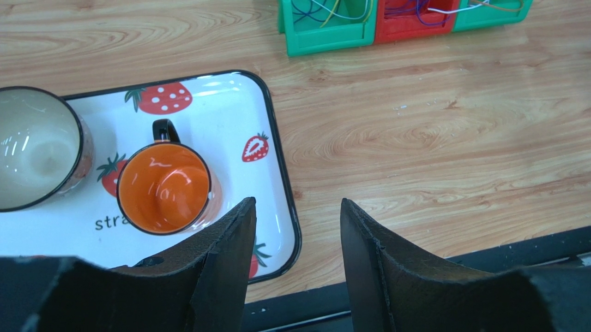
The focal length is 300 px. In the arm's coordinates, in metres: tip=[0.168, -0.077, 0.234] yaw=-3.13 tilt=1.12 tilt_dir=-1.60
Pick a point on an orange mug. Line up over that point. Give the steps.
Orange mug: at (164, 188)
Going straight down, the gripper lands at: (282, 227)
Error right in the picture: about -0.143 m
Error up in the picture: about 0.042 m
Picture right, in the arm's axes = (cos(yaw), sin(yaw)) = (cos(-3.13), sin(-3.13)) = (-1.000, -0.012)
Picture up, in the arm's axes = (-sin(yaw), cos(yaw)) = (0.012, -1.000)
Move = error right * picture right + error up * picture up = -0.143 * (-1.000, -0.012) + 0.042 * (0.012, -1.000) = (0.144, -0.040) m
Target = tip + move = (0.168, -0.077) + (0.144, -0.040) = (0.312, -0.117) m
Length of the move = sqrt(0.144^2 + (-0.040)^2) = 0.149 m
Lined up before the move (within 0.02 m)? 0.149 >= 0.02, so no
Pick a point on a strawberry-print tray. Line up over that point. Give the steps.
Strawberry-print tray: at (229, 124)
Going straight down, the gripper lands at: (282, 227)
Error right in the picture: about -0.074 m
Error up in the picture: about 0.129 m
Picture right, in the arm's axes = (cos(yaw), sin(yaw)) = (cos(-3.13), sin(-3.13)) = (-1.000, -0.012)
Picture up, in the arm's axes = (-sin(yaw), cos(yaw)) = (0.012, -1.000)
Move = error right * picture right + error up * picture up = -0.074 * (-1.000, -0.012) + 0.129 * (0.012, -1.000) = (0.076, -0.128) m
Target = tip + move = (0.168, -0.077) + (0.076, -0.128) = (0.244, -0.205) m
Length of the move = sqrt(0.076^2 + (-0.128)^2) = 0.149 m
Lined up before the move (within 0.02 m)? 0.149 >= 0.02, so no
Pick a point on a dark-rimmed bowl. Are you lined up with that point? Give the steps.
Dark-rimmed bowl: at (35, 156)
Going straight down, the gripper lands at: (282, 227)
Error right in the picture: about -0.290 m
Error up in the picture: about 0.074 m
Picture right, in the arm's axes = (cos(yaw), sin(yaw)) = (cos(-3.13), sin(-3.13)) = (-1.000, -0.012)
Picture up, in the arm's axes = (-sin(yaw), cos(yaw)) = (0.012, -1.000)
Move = error right * picture right + error up * picture up = -0.290 * (-1.000, -0.012) + 0.074 * (0.012, -1.000) = (0.291, -0.071) m
Target = tip + move = (0.168, -0.077) + (0.291, -0.071) = (0.459, -0.148) m
Length of the move = sqrt(0.291^2 + (-0.071)^2) = 0.300 m
Lined up (within 0.02 m)? 0.300 >= 0.02, so no
